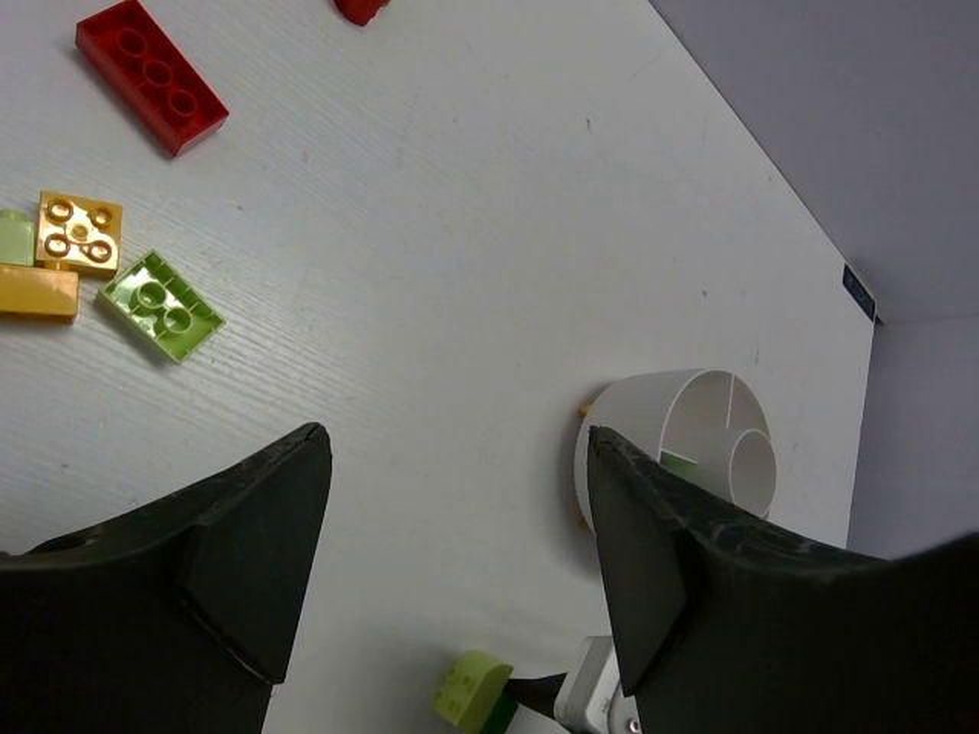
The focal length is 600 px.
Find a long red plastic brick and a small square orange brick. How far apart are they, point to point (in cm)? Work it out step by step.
Long red plastic brick: at (150, 78), depth: about 29.4 cm
Small square orange brick: at (81, 230), depth: about 26.8 cm
Gap across the image: about 8.3 cm
Depth gap = 29.4 - 26.8 = 2.6 cm
Total distance = sqrt(gap across the image^2 + depth gap^2) = sqrt(8.3^2 + 2.6^2) = 8.7 cm
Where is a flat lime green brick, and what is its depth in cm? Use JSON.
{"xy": [161, 306], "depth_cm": 28.9}
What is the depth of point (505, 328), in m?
0.437
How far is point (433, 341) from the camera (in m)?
0.399
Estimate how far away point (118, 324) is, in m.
0.291
